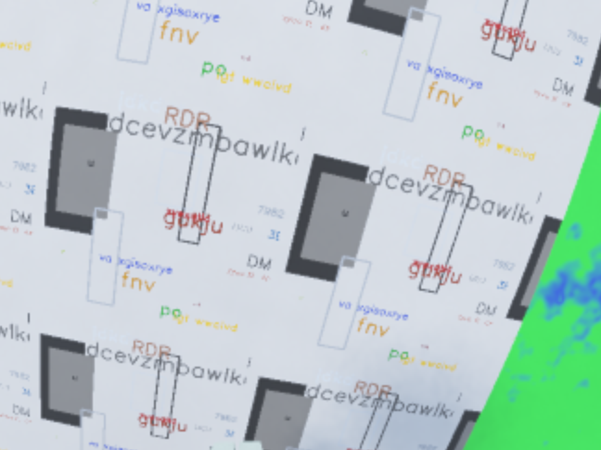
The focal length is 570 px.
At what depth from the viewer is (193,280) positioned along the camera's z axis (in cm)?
18.4

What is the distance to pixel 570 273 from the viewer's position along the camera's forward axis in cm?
19.0

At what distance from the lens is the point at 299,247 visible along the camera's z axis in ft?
0.596

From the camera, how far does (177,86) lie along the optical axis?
164 mm

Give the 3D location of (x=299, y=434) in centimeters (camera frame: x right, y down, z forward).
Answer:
(0.0, 8.0, 20.5)

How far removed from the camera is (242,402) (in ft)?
0.655

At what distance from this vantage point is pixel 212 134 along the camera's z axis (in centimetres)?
16.9

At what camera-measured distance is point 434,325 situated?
19.3 cm

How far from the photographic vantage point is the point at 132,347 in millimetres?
190

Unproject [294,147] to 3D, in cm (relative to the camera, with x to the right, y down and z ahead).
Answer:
(-0.2, -2.4, 17.2)

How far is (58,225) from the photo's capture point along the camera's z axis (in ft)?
0.574
